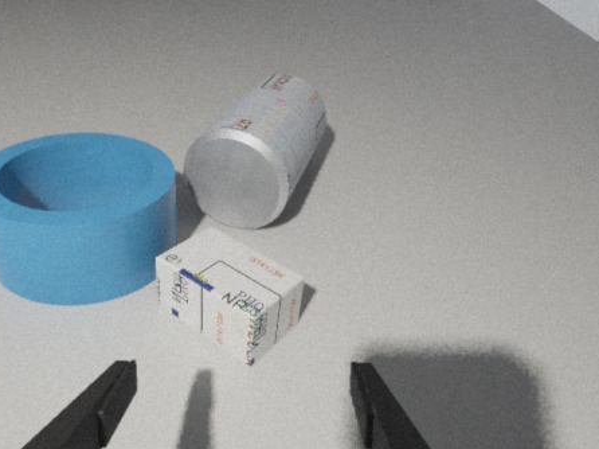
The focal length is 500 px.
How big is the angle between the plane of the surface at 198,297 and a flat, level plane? 90°
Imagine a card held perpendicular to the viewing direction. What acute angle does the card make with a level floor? 57°
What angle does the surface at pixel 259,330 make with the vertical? 0°
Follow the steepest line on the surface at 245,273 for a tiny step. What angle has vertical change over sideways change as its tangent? 0°
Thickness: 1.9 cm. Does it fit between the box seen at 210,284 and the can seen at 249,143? Yes
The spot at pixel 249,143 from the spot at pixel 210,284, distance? 9.2 cm
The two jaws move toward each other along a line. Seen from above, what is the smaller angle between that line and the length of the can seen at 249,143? 75°
